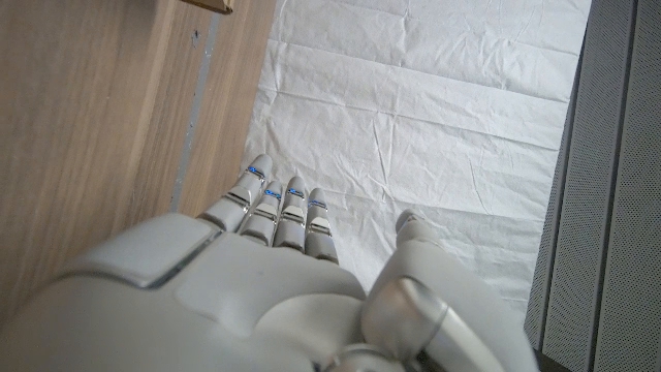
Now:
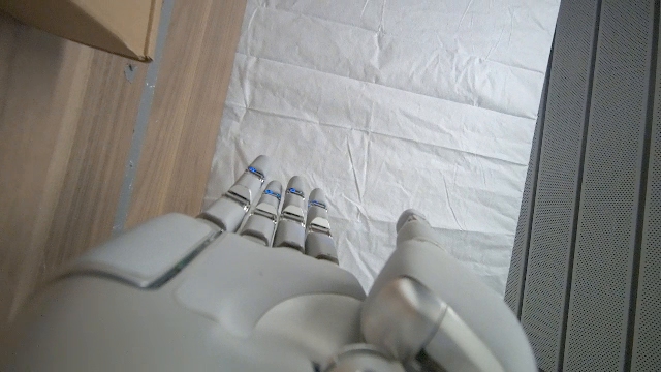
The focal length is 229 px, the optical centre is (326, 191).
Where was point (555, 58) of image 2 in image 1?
[587, 46]
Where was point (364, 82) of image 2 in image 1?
[390, 65]
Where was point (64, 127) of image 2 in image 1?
[152, 77]
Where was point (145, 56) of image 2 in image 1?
[228, 6]
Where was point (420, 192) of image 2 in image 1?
[446, 175]
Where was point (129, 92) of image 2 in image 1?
[193, 57]
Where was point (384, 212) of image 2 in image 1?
[409, 193]
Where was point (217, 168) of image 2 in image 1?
[250, 148]
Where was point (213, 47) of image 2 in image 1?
[252, 29]
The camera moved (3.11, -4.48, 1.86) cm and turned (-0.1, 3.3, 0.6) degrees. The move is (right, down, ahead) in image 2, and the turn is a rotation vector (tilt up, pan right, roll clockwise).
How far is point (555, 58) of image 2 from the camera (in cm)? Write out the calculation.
Same point in image 1: (587, 46)
Lens distortion: small, but non-square pixels can throw off triangulation
Estimated depth: about 131.5 cm
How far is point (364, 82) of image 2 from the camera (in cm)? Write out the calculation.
Same point in image 1: (390, 65)
Lens distortion: small, but non-square pixels can throw off triangulation
Estimated depth: about 56.5 cm
